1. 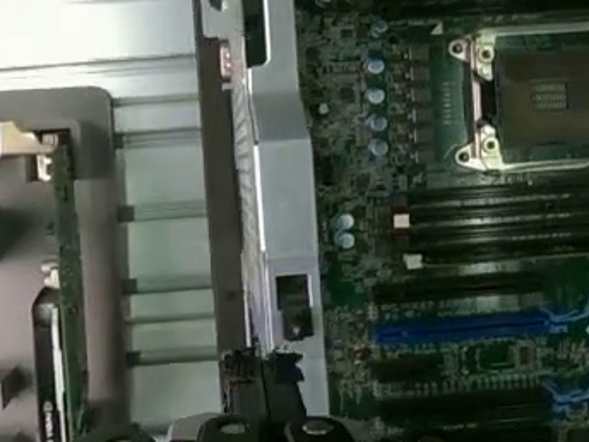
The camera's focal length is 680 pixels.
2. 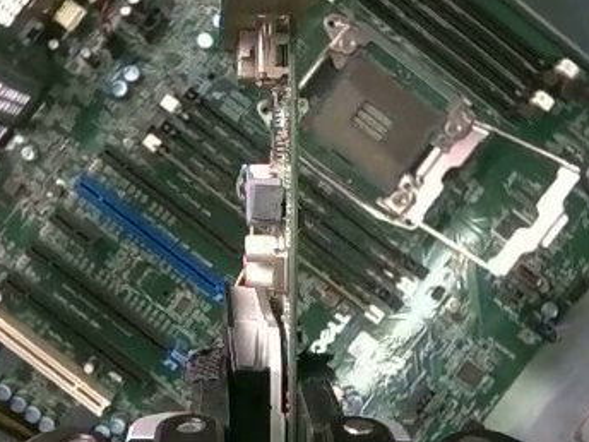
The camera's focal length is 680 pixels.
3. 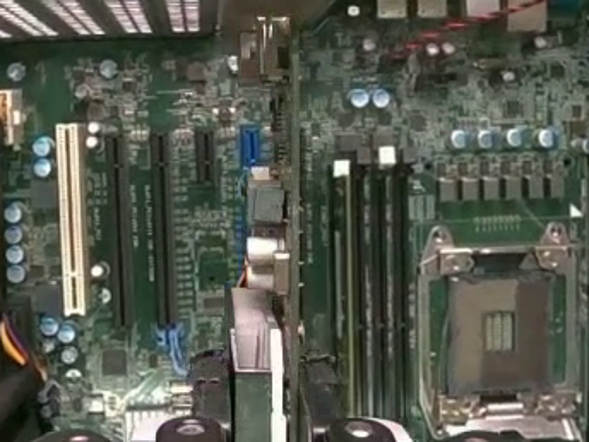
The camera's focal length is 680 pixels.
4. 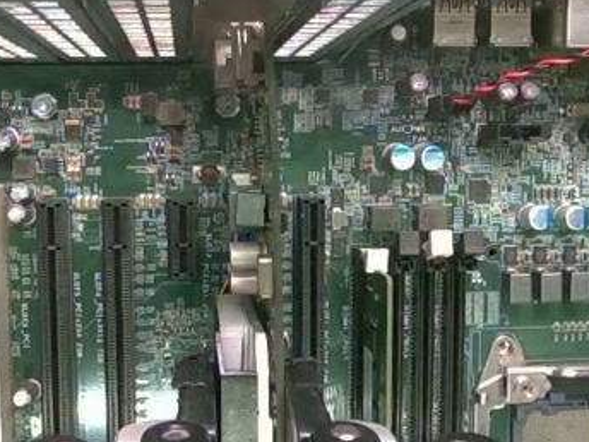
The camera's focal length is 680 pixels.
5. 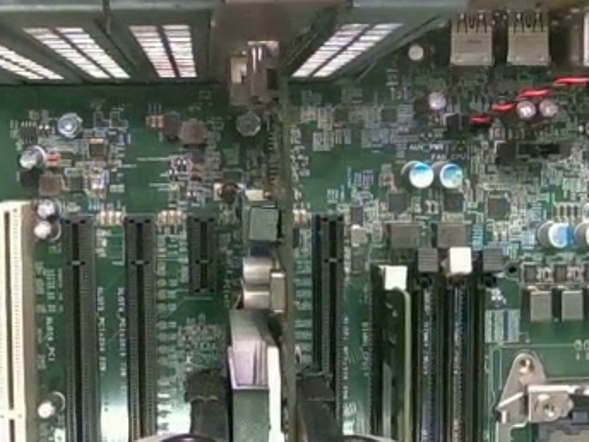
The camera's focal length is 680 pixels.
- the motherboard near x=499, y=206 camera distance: 0.233 m
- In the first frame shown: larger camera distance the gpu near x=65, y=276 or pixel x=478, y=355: Pixel x=478, y=355
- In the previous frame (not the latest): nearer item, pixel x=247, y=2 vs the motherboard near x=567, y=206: Pixel x=247, y=2
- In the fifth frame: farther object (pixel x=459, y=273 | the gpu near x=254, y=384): Pixel x=459, y=273
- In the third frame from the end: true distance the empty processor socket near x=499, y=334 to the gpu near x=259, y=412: 0.226 m
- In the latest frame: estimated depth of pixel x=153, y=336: 0.223 m
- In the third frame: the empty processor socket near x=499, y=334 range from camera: 0.337 m
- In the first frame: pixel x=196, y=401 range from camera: 0.374 m
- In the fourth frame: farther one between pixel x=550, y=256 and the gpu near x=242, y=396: Pixel x=550, y=256
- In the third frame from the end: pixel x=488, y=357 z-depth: 0.337 m
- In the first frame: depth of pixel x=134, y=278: 0.365 m
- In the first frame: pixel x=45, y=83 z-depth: 0.351 m
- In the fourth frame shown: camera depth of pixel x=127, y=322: 0.217 m
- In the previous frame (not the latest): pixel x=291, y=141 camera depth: 0.221 m
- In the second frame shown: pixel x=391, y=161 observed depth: 0.355 m
